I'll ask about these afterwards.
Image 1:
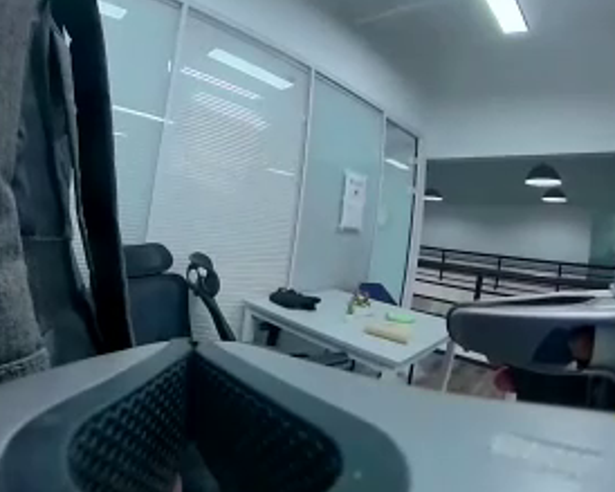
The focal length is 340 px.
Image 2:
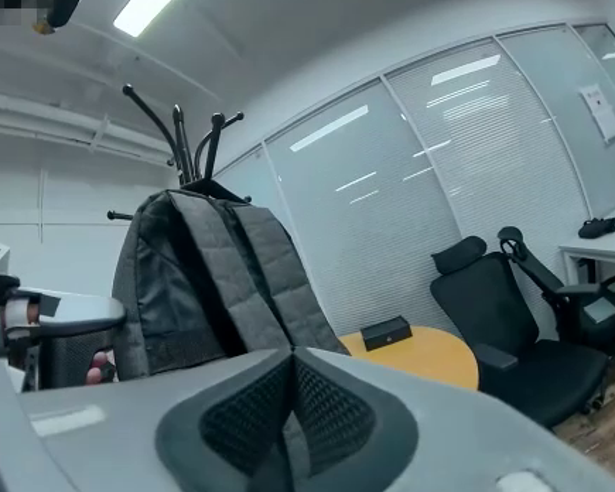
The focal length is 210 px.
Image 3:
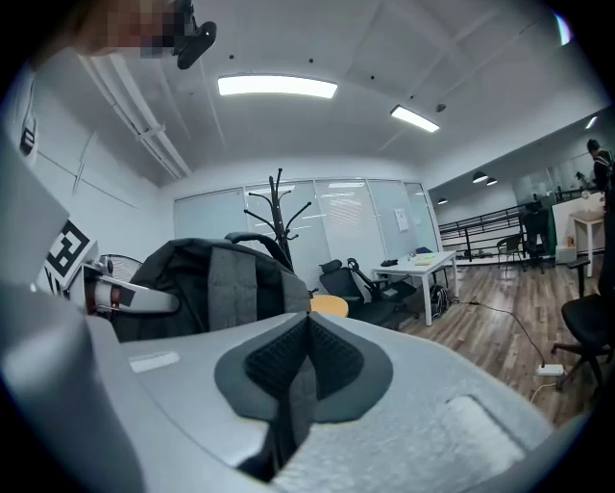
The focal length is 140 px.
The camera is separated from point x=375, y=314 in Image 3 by 1.36 m.
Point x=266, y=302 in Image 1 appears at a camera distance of 2.02 m.
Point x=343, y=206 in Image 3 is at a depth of 2.23 m.
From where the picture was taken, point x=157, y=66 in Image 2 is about 1.37 m away.
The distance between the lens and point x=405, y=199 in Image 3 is 2.65 m.
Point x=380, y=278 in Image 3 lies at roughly 2.12 m from the camera.
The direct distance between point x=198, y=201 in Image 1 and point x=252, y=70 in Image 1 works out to 0.85 m.
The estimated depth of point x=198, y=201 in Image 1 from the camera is 1.64 m.
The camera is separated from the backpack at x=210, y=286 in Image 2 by 0.21 m.
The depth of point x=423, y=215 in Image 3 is 2.78 m.
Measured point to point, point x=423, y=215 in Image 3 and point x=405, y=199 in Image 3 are 0.70 m apart.
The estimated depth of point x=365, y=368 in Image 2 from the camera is 0.09 m.
